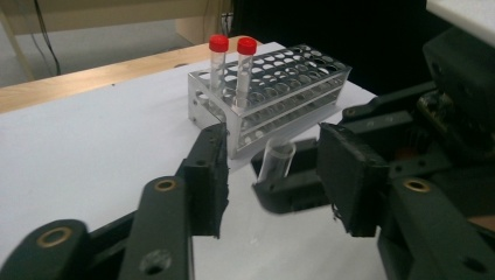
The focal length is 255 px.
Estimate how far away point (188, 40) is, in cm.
215.5
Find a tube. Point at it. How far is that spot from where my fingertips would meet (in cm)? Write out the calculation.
Where the fingertips would meet: pixel (269, 144), depth ≈ 11.2 cm
Tube: pixel (277, 160), depth ≈ 13.7 cm
Ahead = object depth - fingertip depth = 13.7 - 11.2 = 2.5 cm
Right of the fingertips ≈ 0.6 cm
Down from the fingertips ≈ 0.9 cm
Distance = sqrt(ahead^2 + right^2 + down^2) = sqrt(2.5^2 + 0.6^2 + 0.9^2) = 2.7 cm
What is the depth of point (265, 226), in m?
0.26
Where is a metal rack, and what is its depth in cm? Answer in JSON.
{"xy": [292, 88], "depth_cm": 33.4}
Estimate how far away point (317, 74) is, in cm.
37.3
